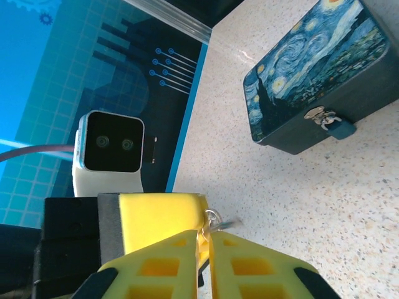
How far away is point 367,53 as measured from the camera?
22.0 cm

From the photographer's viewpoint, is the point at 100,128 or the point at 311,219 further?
the point at 311,219

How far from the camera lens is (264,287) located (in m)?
0.058

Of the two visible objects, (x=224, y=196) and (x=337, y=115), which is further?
(x=224, y=196)

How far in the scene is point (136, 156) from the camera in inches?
7.14

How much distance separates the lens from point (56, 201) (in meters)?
0.141

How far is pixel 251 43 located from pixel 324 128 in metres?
0.334

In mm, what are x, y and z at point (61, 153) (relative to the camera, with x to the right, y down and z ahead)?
(-365, 4, 639)

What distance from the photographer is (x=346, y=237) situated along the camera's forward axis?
10.37 inches

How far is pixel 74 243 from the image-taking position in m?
0.139

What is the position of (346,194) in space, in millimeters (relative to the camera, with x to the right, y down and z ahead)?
(166, 49, 276)

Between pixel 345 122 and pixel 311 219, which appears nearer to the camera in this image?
pixel 345 122

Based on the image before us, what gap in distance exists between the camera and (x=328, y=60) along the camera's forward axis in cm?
25.5

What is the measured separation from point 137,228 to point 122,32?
29.33 inches

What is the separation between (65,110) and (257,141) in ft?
1.802

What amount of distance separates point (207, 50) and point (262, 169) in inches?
19.51

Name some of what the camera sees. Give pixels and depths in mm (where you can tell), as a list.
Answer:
- key (218, 219)
- padlock (340, 128): 280 mm

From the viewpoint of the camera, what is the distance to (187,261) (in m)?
0.068
